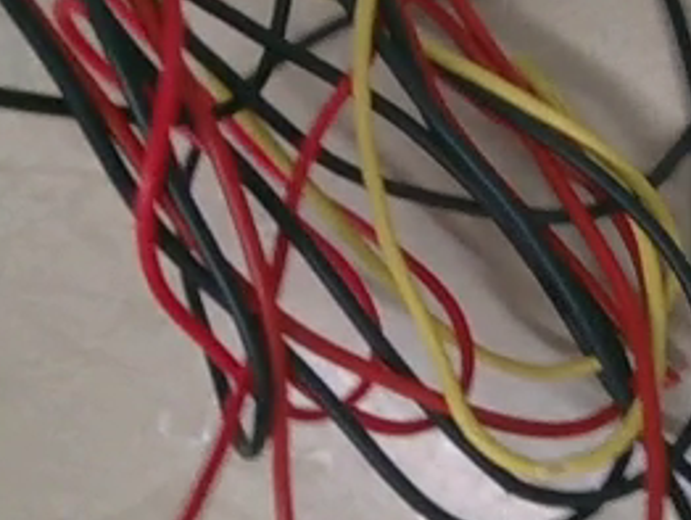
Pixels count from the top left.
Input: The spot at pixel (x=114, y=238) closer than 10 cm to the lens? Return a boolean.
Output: False
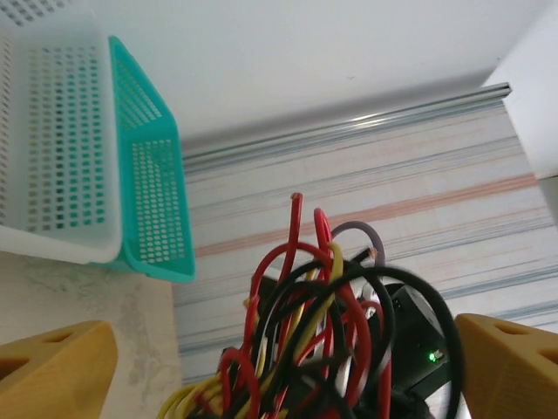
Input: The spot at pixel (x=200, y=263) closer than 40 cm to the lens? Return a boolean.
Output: False
